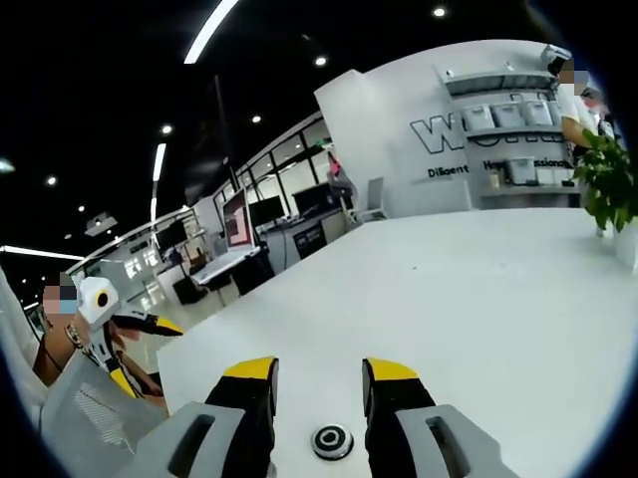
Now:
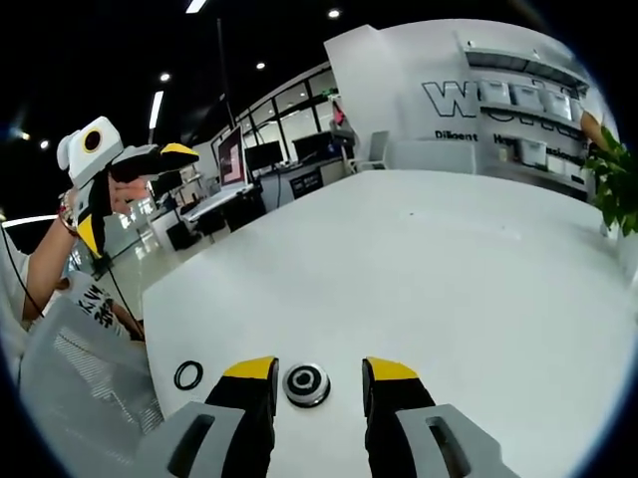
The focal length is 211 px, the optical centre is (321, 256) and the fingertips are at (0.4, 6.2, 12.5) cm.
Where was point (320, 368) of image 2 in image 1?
[344, 428]
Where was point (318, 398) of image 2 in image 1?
[342, 452]
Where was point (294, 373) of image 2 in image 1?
[321, 433]
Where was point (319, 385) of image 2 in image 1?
[344, 442]
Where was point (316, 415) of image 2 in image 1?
[341, 465]
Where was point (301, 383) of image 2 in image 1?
[327, 441]
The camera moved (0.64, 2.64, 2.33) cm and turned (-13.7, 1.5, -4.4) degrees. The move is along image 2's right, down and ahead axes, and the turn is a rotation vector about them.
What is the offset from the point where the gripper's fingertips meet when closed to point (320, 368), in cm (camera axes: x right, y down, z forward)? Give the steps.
In image 1: (344, 428)
Lens distortion: too large to triangulate
Depth by eye ≈ 17.1 cm
Right of the camera ≈ 0.0 cm
Down from the camera ≈ 10.1 cm
Offset = (right, down, depth) - fingertips = (0.0, 10.1, 17.1) - (0.4, 6.2, 12.5) = (-0.4, 3.9, 4.6) cm
Between the fingers? no
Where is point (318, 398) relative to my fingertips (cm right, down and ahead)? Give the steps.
In image 1: (342, 452)
Lens distortion: too large to triangulate
Depth by eye ≈ 15.0 cm
Right of the camera ≈ -0.3 cm
Down from the camera ≈ 12.0 cm
Offset = (right, down, depth) - fingertips = (-0.3, 12.0, 15.0) - (0.4, 6.2, 12.5) = (-0.7, 5.8, 2.5) cm
Between the fingers? no
